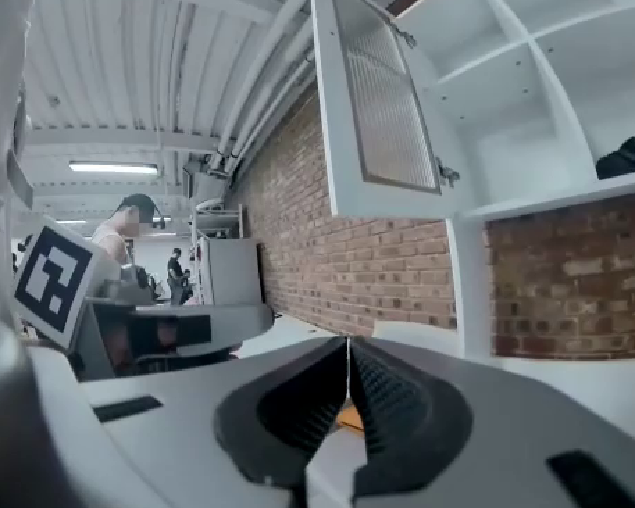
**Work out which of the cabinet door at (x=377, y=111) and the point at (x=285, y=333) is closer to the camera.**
the cabinet door at (x=377, y=111)

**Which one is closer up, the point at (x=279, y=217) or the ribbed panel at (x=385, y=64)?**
the ribbed panel at (x=385, y=64)

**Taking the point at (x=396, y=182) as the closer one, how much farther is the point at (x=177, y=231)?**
4.44 metres

